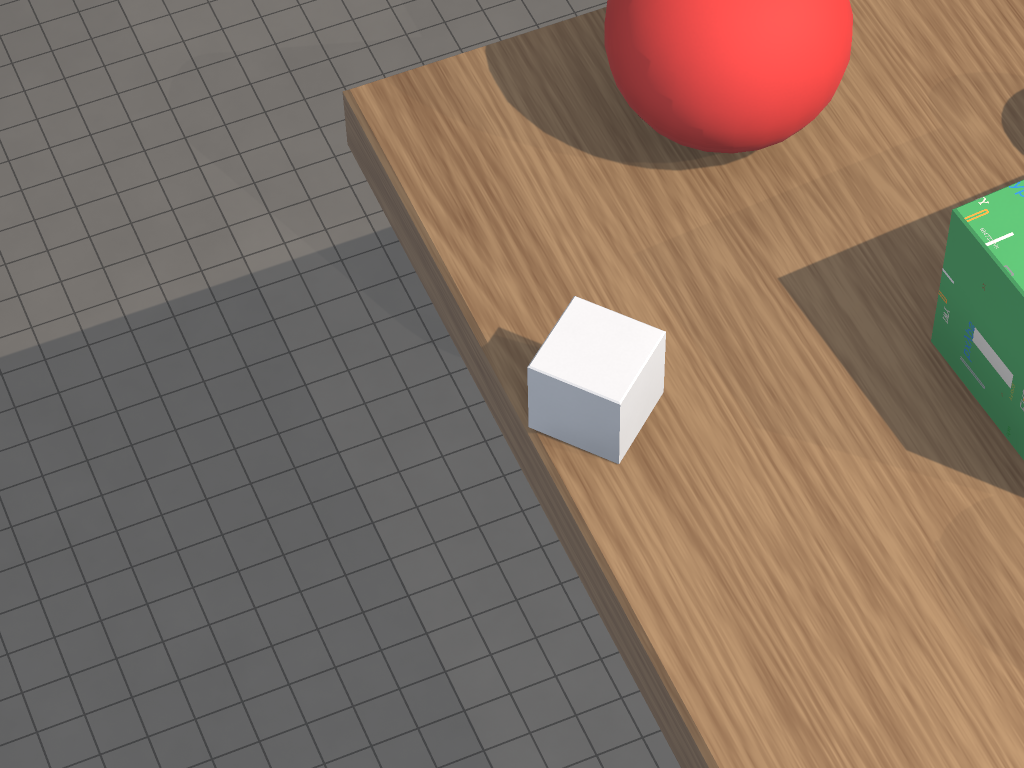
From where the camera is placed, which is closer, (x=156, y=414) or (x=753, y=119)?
(x=753, y=119)

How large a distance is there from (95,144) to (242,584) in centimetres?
42.5

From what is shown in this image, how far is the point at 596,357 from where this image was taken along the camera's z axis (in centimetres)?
82.2

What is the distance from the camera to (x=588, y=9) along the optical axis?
221.5 centimetres

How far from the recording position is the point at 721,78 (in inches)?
33.85

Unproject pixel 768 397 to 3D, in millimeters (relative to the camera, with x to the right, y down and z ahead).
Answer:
(78, 4, 850)

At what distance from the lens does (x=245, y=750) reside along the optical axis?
1.811 metres

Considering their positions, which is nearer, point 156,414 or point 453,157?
point 453,157

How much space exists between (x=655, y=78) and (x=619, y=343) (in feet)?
0.311

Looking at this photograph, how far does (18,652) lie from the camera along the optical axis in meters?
1.860

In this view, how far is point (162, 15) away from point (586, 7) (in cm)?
33.6

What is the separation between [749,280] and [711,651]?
0.137 meters

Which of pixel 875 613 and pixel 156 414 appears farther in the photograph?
pixel 156 414

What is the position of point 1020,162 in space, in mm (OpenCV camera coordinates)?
(164, -72, 906)

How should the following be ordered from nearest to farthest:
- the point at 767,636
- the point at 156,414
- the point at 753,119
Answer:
the point at 767,636 → the point at 753,119 → the point at 156,414

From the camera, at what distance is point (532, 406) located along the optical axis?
0.835 meters

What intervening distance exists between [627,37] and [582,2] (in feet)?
4.467

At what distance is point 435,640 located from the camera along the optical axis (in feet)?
6.101

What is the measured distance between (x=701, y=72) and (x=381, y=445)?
1.117m

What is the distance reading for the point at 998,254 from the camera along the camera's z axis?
2.626ft

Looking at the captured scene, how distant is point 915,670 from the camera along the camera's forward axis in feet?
2.592

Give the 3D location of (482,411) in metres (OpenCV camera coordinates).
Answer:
(-0.021, 0.019, 1.975)

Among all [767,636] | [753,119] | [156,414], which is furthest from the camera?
[156,414]
